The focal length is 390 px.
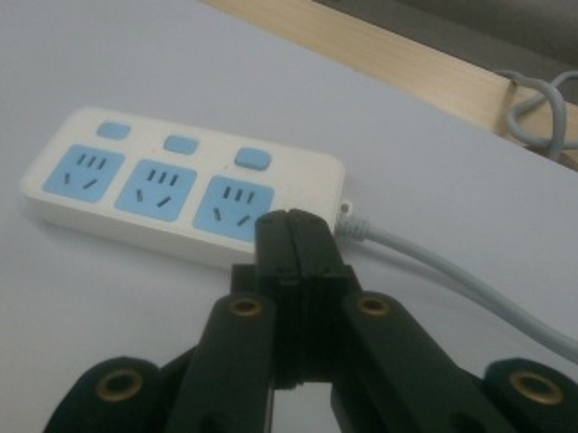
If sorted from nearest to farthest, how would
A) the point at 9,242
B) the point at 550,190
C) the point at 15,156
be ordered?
1. the point at 9,242
2. the point at 15,156
3. the point at 550,190

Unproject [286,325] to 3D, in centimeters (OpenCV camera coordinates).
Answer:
(-0.1, 2.3, 8.4)

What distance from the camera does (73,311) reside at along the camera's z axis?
19.1 cm

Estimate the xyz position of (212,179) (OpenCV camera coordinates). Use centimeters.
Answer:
(-4.1, -2.0, 20.5)

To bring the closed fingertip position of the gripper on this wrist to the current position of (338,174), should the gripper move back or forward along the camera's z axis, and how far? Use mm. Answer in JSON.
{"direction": "forward", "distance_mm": 102}

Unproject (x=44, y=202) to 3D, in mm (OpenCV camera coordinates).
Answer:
(-128, -7, 194)

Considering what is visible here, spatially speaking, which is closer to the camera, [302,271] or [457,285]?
[302,271]

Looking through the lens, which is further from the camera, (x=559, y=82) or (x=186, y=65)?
(x=559, y=82)

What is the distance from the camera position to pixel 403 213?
0.24 meters

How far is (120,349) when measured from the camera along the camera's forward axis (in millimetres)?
184

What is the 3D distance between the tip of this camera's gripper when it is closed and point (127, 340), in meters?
0.12

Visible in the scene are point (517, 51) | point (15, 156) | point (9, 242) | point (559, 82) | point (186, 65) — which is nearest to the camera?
point (9, 242)

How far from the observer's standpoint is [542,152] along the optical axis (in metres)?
0.29

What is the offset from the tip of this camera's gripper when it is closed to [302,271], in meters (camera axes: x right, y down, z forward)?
(0.005, 0.006, -0.026)

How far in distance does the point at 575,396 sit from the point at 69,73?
0.34m

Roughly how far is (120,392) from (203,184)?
155 mm

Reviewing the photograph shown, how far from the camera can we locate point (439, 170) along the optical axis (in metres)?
0.26

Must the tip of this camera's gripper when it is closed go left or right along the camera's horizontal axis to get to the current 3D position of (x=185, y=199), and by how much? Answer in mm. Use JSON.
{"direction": "left", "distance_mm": 52}

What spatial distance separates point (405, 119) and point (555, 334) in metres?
0.16

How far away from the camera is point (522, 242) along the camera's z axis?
23.8cm

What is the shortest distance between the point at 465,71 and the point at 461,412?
36.1 centimetres

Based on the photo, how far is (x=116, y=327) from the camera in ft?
0.62

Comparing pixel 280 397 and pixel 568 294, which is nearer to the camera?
pixel 280 397

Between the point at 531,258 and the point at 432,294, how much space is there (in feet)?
0.21

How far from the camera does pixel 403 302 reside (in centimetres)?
21.1

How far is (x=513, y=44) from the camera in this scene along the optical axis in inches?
62.25

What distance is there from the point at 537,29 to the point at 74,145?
184.5 cm
